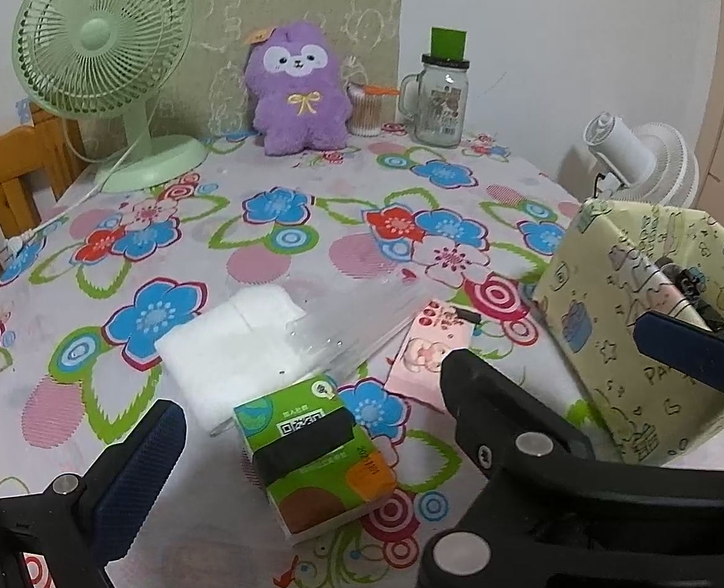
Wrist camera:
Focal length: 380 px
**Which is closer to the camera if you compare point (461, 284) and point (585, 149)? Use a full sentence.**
Between point (585, 149) and point (461, 284), the nearer to the camera turns out to be point (461, 284).

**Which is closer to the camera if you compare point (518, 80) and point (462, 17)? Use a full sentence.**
Between point (462, 17) and point (518, 80), the nearer to the camera turns out to be point (462, 17).

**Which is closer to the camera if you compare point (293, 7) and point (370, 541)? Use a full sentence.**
Between point (370, 541) and point (293, 7), the nearer to the camera turns out to be point (370, 541).

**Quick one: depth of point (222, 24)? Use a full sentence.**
The range from the camera to point (222, 24) is 46.3 centimeters.

